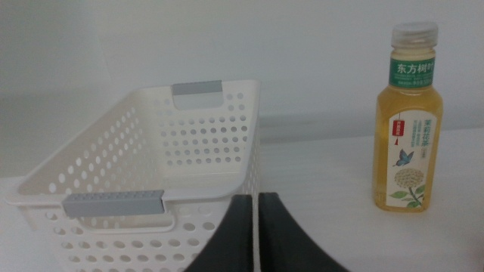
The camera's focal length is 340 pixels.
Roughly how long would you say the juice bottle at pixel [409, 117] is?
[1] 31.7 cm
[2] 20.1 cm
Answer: 2
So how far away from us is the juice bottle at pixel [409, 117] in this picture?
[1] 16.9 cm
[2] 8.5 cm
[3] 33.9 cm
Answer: 3
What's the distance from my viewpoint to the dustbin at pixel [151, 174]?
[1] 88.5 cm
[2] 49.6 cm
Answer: 2
